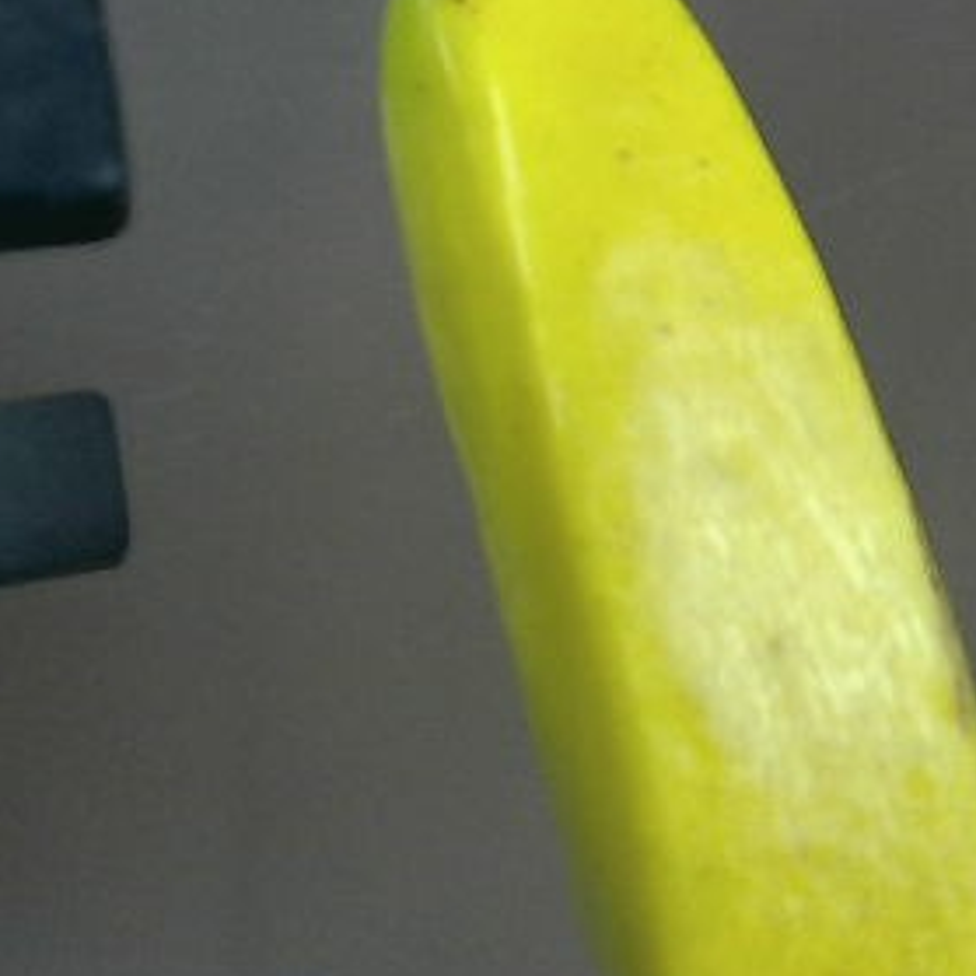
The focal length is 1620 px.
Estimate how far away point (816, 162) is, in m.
0.40
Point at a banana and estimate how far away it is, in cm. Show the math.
Pixel: (711, 564)
Opposite edges: (489, 557), (890, 448)
Size in the image = √((890 - 489)² + (557 - 448)²) = 416 px
Physical size ≈ 3.4 cm
Depth = focal length · physical size / size in the image = 1620 · 3.4 / 416 = 13.2 cm
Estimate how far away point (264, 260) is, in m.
0.49
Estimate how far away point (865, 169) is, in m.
0.40
